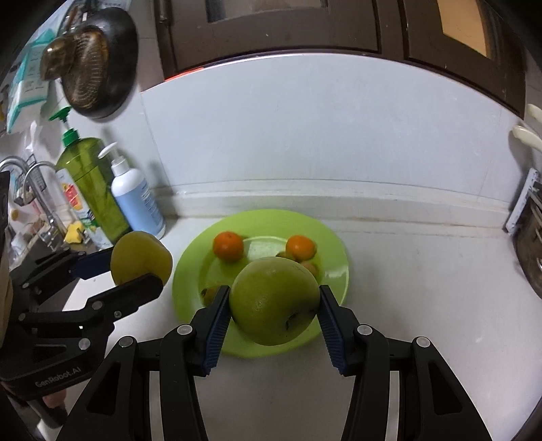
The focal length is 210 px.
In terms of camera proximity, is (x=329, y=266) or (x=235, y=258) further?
(x=235, y=258)

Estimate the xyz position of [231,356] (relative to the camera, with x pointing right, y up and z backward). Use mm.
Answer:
(-43, -127, -186)

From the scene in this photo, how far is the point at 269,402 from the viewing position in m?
0.15

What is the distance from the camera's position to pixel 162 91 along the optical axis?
0.737 feet

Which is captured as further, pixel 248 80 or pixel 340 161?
pixel 340 161

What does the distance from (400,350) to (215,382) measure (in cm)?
18.0

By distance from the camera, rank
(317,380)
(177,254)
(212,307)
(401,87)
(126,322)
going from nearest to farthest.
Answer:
(212,307), (317,380), (401,87), (126,322), (177,254)

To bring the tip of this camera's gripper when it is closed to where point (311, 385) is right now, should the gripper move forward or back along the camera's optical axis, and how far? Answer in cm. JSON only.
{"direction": "forward", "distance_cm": 2.7}

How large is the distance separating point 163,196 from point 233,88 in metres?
0.24

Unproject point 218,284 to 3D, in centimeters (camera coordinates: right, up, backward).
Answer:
(-6.9, -6.5, -25.0)

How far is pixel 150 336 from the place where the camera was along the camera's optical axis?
20.3 cm

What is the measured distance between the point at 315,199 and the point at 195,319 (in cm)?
26.1

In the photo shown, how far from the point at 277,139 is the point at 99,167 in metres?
0.29

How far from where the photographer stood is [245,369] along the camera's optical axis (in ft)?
0.57

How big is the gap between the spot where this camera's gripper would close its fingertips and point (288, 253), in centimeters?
12.2

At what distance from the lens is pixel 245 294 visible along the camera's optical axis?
0.311 feet

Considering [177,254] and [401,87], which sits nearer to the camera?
[401,87]

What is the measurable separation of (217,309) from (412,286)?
0.792ft

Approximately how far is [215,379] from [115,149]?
33.3 cm

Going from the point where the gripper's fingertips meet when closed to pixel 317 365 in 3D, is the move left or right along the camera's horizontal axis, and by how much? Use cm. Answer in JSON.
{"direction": "right", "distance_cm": 4.1}

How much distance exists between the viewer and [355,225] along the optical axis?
31.0 centimetres

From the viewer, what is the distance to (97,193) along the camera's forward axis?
0.24m

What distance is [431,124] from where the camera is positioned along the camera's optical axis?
20.0 centimetres

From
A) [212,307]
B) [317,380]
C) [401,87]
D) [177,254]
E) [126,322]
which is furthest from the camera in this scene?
[177,254]

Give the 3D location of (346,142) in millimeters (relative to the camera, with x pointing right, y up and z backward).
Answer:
(98, 122, -254)

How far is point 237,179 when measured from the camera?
0.32 metres

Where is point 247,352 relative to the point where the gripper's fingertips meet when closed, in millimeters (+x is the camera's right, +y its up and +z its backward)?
(-26, -76, -43)
